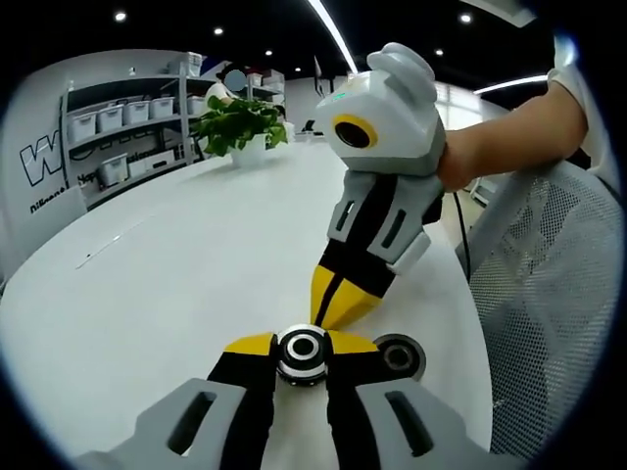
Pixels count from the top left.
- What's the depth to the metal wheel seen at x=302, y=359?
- 112 millimetres
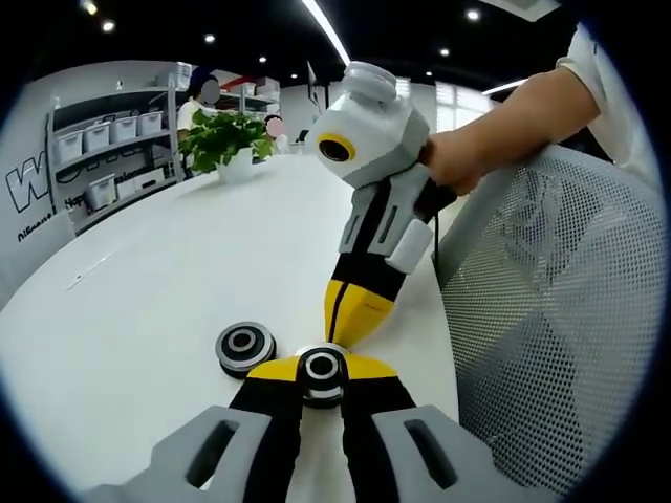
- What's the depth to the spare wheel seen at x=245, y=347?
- 129 millimetres
